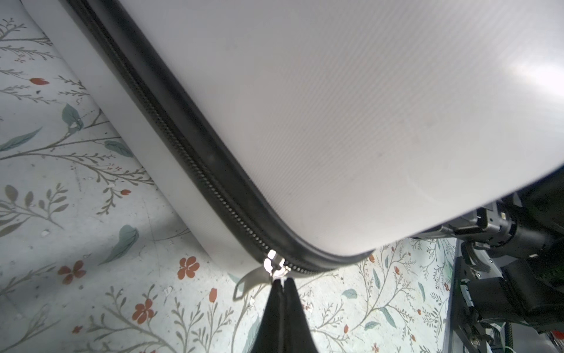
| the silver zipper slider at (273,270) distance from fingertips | 1.2 centimeters. |
